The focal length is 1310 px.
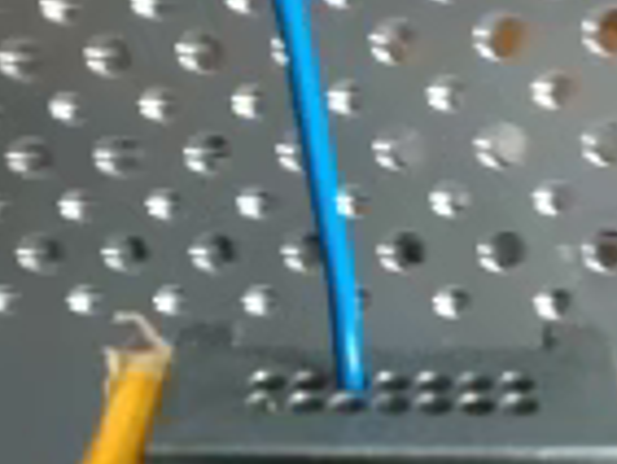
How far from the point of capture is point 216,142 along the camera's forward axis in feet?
0.879

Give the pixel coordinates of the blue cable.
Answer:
[308,94]

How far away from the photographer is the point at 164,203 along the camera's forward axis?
273mm

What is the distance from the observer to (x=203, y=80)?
263 millimetres

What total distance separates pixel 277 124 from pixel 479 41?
0.141 feet

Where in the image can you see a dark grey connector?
[378,413]

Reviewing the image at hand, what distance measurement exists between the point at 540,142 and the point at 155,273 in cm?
8.5

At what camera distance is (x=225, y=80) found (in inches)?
10.31

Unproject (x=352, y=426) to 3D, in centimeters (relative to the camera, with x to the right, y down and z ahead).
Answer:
(0.4, 1.7, 11.1)

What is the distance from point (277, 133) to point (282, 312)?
36 millimetres

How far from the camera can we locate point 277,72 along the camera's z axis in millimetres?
258

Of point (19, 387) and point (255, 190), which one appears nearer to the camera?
point (255, 190)

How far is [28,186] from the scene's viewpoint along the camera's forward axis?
0.918 feet

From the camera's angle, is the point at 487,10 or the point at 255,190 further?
the point at 255,190

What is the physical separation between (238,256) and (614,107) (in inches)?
3.17

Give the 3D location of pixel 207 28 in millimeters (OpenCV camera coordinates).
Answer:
(-20, -40, 261)

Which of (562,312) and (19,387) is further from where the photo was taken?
(19,387)

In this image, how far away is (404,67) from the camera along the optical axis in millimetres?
249

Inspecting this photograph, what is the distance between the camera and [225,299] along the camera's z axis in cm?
26.9
